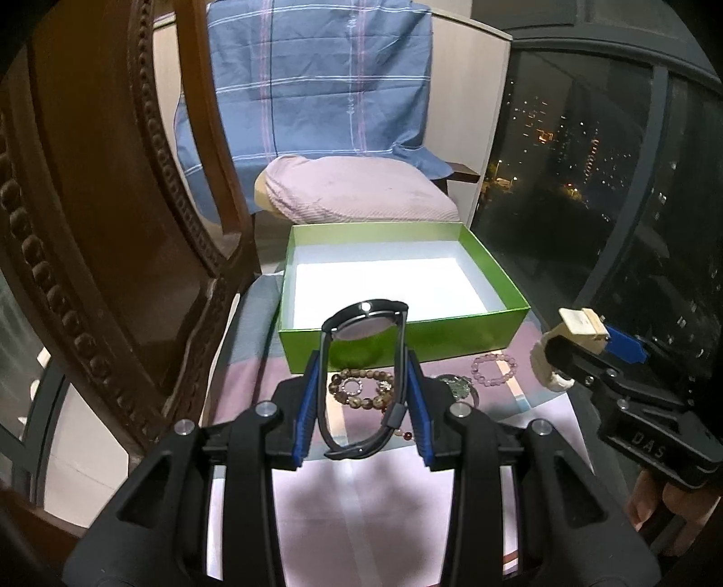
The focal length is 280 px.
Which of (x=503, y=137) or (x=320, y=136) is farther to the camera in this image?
(x=503, y=137)

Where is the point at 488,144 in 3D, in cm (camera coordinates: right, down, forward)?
(56.6, -63.9, 103.1)

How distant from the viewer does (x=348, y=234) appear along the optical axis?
409 mm

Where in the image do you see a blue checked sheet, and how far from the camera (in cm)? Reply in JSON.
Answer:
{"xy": [316, 86], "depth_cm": 78.3}

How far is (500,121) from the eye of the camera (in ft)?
3.143

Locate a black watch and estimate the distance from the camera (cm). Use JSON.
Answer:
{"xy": [364, 361], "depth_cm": 28.3}

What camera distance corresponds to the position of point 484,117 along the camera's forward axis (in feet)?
3.104

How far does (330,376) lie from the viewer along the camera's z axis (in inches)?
11.18

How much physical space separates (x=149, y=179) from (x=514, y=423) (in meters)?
0.403

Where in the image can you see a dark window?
(588, 149)

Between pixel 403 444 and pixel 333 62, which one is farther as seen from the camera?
pixel 333 62

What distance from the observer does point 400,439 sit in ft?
0.764

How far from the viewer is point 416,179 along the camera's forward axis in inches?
23.11

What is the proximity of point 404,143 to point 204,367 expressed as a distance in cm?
100.0

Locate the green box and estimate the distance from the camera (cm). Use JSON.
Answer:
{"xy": [475, 337], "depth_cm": 28.7}

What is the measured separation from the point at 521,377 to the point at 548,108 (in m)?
1.005

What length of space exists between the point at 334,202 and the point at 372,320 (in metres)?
0.366

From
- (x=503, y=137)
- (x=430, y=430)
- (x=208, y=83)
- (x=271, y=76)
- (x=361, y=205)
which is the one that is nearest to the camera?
(x=430, y=430)

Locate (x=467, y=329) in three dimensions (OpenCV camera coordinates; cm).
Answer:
(11.1, 4.4, 27.4)

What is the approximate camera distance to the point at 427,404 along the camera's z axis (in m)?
0.078

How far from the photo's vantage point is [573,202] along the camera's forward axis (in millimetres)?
687

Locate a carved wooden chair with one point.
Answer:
(113,253)

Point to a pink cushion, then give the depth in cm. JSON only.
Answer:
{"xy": [362, 190], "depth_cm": 49.2}
